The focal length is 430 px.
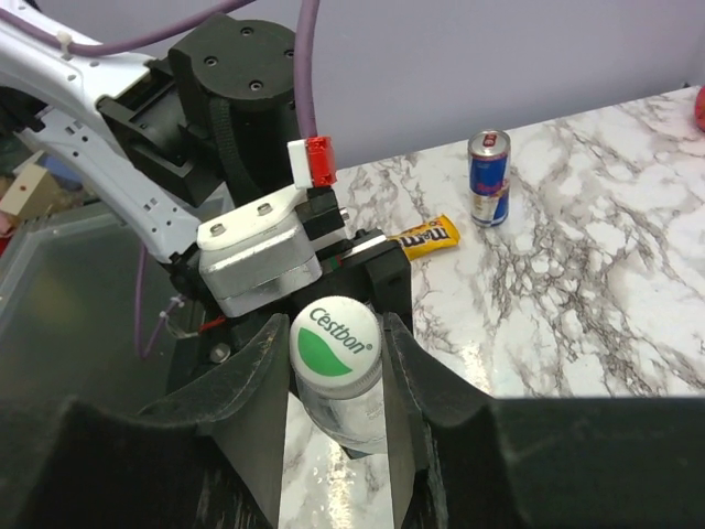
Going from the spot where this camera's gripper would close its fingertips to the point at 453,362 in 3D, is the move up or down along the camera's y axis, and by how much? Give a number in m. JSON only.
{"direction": "down", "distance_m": 0.094}

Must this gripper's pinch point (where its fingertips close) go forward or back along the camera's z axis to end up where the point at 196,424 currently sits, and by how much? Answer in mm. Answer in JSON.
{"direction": "back", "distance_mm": 90}

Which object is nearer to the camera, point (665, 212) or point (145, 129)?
point (145, 129)

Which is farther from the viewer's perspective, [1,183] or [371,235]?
[1,183]

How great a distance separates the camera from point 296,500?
46.5 centimetres

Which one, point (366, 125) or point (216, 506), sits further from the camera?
point (366, 125)

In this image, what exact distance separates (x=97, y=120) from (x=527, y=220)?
1.742 ft

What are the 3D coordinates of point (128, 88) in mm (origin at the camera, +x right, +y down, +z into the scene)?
(-151, -119, 285)

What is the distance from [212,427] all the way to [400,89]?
2.411 ft

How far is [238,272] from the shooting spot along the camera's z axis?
0.157 metres

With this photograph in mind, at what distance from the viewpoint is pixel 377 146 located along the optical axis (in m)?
0.803

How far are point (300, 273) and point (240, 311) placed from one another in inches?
1.05

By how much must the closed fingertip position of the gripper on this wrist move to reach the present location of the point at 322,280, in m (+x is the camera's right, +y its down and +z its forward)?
(-0.010, -0.013, 0.063)

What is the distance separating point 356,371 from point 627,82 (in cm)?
83.6

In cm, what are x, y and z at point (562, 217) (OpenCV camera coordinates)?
(29.1, -6.9, 60.4)

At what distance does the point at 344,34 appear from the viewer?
2.117 feet

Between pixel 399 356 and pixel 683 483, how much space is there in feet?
0.241

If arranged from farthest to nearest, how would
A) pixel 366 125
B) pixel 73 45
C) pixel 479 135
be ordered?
pixel 366 125, pixel 479 135, pixel 73 45

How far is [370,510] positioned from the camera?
17.38 inches

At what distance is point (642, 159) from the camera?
0.632 metres

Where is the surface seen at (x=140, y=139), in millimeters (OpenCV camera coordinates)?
(-136, -81, 272)

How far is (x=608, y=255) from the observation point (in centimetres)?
55.2

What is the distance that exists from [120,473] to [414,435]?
0.039 meters

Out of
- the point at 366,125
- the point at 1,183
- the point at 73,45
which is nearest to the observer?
the point at 73,45

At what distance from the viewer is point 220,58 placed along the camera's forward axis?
0.205 m

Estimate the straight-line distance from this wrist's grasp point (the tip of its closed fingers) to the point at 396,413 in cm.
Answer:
5.8

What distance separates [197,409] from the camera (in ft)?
0.235
